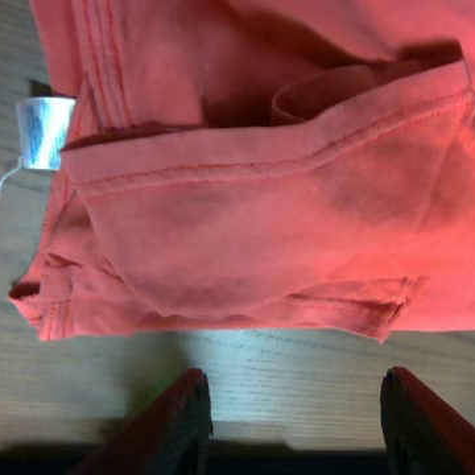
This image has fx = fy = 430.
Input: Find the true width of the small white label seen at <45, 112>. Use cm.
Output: I'd estimate 1.8 centimetres.
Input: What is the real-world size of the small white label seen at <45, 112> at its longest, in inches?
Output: close to 1.2 inches
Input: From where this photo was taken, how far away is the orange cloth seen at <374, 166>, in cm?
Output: Looks like 18.5 centimetres.
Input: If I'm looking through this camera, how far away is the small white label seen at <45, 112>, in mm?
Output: That's 174 millimetres.
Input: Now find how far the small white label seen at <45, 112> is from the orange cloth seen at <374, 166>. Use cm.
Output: Somewhere around 13.8 centimetres.
